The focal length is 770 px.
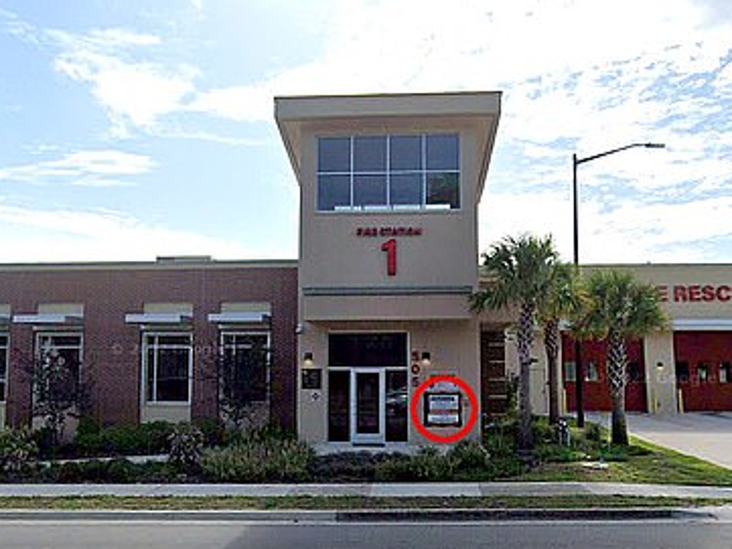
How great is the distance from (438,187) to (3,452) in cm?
1165

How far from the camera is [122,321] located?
75.1 ft

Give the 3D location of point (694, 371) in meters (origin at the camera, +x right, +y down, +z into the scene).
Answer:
(14.78, 4.38, 33.74)

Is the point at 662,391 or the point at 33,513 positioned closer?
the point at 33,513

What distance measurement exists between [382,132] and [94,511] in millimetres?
12005

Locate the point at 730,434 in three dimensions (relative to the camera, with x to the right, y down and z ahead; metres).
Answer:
(12.05, 5.29, 24.67)

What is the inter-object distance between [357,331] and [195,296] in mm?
5352

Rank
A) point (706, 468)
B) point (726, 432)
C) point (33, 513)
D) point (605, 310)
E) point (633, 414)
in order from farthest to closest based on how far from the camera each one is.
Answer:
point (633, 414) → point (726, 432) → point (605, 310) → point (706, 468) → point (33, 513)

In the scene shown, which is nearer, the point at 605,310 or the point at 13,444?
the point at 13,444

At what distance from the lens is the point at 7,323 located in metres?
23.3

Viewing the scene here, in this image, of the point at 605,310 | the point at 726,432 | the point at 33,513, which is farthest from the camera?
the point at 726,432

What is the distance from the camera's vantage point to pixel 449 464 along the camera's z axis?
15.7 m

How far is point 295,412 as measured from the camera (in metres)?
21.7

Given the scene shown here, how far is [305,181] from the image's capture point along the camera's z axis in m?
20.6

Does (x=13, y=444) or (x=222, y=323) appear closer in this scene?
(x=13, y=444)

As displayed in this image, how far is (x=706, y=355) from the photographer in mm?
33733

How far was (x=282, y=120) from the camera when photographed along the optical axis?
20.3m

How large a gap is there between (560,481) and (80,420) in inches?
534

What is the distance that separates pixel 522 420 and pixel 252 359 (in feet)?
24.1

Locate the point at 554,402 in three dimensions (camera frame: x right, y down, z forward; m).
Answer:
(5.60, 3.79, 22.54)

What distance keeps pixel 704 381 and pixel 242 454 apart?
24.7 m

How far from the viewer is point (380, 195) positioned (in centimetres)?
2022

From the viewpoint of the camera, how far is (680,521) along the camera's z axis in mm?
11230
